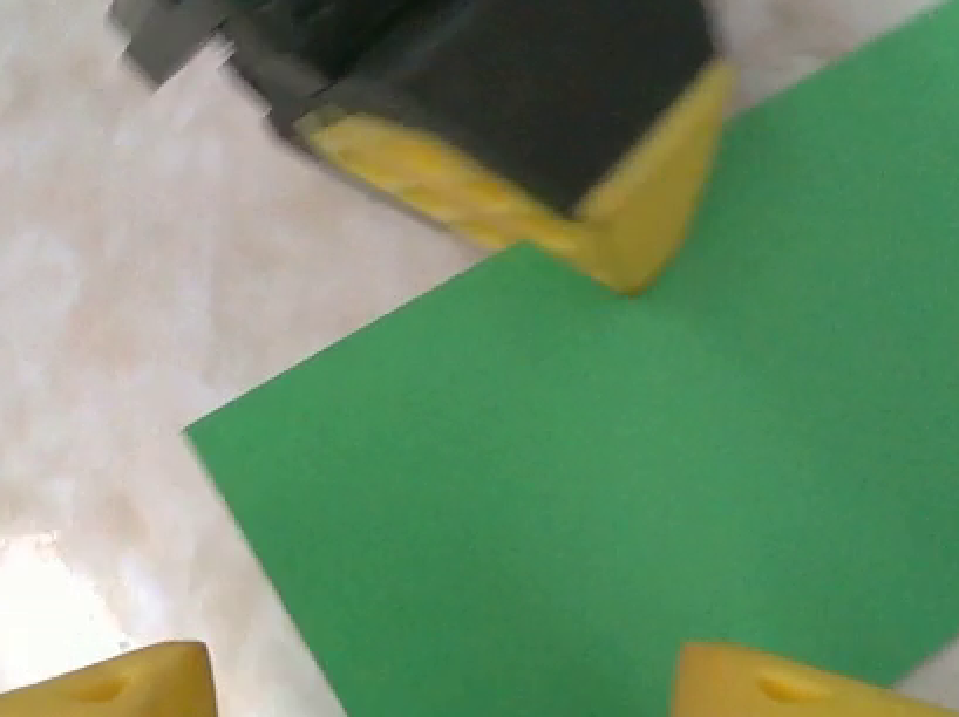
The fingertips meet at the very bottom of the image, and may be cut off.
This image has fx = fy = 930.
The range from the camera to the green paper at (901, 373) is 6.9 inches.
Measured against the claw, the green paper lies right.
